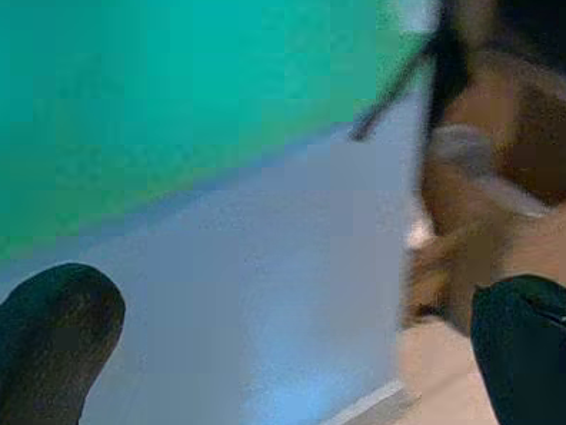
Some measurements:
Depth comparison of the spot at 339,128 and the spot at 116,212: the farther is the spot at 339,128.
Depth comparison of the spot at 563,308 and the thin dark rod located at 400,83: the farther is the thin dark rod located at 400,83.
The spot at 77,233 lies at roughly 0.41 m from the camera.
Along the camera's viewing axis, the spot at 267,128 is 0.46 m out.
